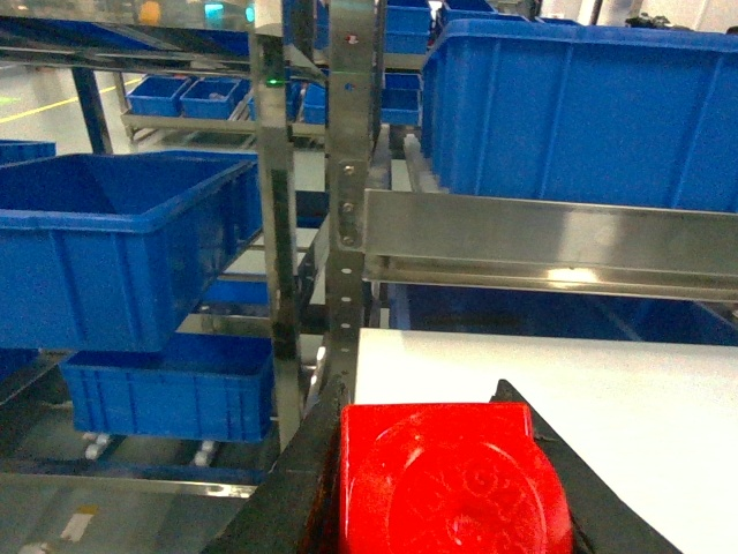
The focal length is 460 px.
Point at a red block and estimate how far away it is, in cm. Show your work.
Pixel: (445, 486)
Edge pixels: (340, 478), (558, 478)
Span in pixels = 558 - 340 = 218 px
Actual span ≈ 3.1 cm
Distance = focal length · actual span / span in pixels = 460 · 3.1 / 218 = 6.5 cm
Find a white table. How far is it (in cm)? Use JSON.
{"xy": [552, 368], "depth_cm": 49.6}
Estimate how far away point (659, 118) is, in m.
0.42
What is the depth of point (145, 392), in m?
0.92
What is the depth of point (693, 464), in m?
0.41
